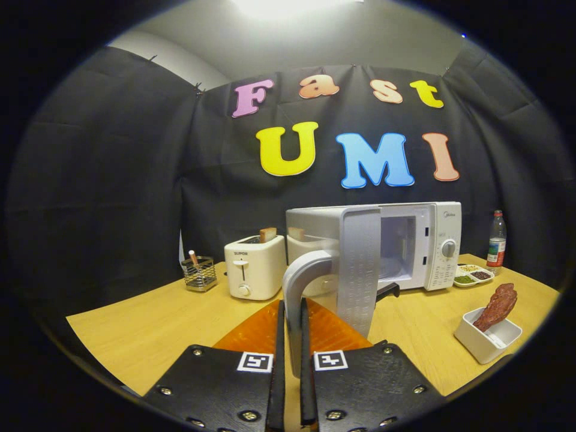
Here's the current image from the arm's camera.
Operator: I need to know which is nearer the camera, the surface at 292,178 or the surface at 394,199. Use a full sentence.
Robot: Between the surface at 292,178 and the surface at 394,199, the one closer to the camera is the surface at 394,199.
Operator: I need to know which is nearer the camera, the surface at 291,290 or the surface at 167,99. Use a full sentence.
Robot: Between the surface at 291,290 and the surface at 167,99, the one closer to the camera is the surface at 291,290.
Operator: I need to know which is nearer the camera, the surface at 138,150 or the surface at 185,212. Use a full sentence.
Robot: Between the surface at 138,150 and the surface at 185,212, the one closer to the camera is the surface at 138,150.
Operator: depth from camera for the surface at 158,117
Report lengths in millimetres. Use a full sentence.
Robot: The surface at 158,117 lies at roughly 793 mm from the camera.
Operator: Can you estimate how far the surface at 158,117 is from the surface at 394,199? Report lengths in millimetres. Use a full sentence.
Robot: The surface at 394,199 and the surface at 158,117 sit about 1325 mm from each other.
